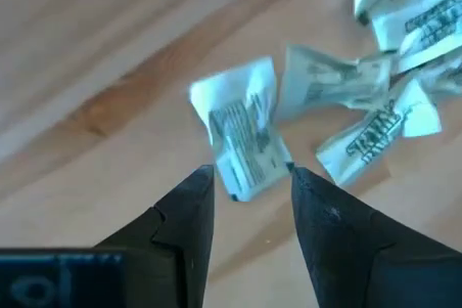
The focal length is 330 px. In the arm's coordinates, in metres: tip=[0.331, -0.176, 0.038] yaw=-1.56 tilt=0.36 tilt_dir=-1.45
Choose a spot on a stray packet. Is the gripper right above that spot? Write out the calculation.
Stray packet: at (232, 96)
Where the gripper would land: (225, 152)
Gap right in the picture: about 0.002 m
Gap up in the picture: about 0.024 m
Picture right, in the arm's axes = (cos(yaw), sin(yaw)) = (cos(-1.56), sin(-1.56)) = (0.011, -1.000)
Picture up, in the arm's axes = (-sin(yaw), cos(yaw)) = (1.000, 0.011)
Move = gap right * picture right + gap up * picture up = 0.002 * (0.011, -1.000) + 0.024 * (1.000, 0.011) = (0.024, -0.002) m
Goal = tip + move = (0.331, -0.176) + (0.024, -0.002) = (0.355, -0.178) m
Distance to move = sqrt(0.024^2 + (-0.002)^2) = 0.024 m
Lined up (within 0.02 m)? 0.024 >= 0.02, so no
